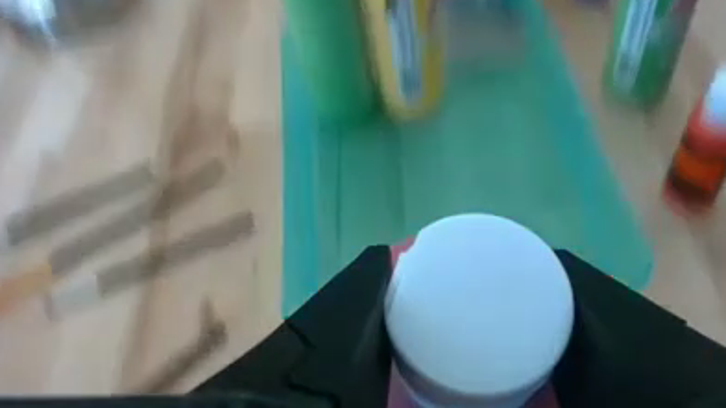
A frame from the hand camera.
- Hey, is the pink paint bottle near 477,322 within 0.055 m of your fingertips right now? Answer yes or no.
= yes
